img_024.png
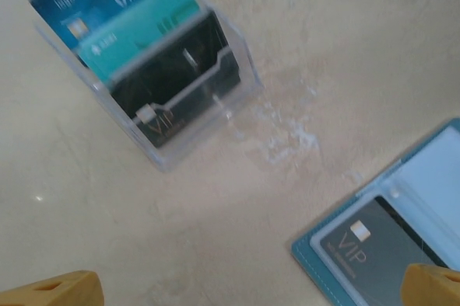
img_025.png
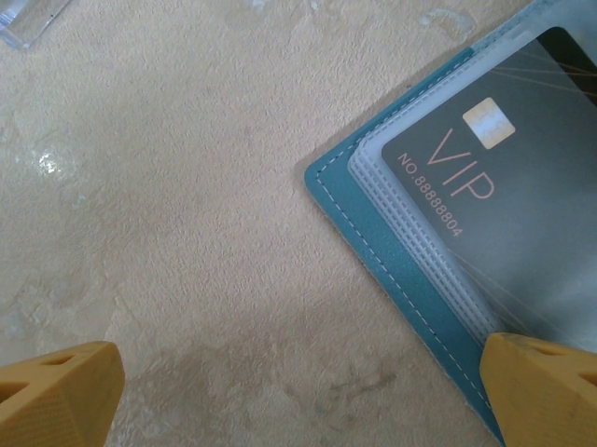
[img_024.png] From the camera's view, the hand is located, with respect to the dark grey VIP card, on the left.
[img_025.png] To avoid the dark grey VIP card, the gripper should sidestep left.
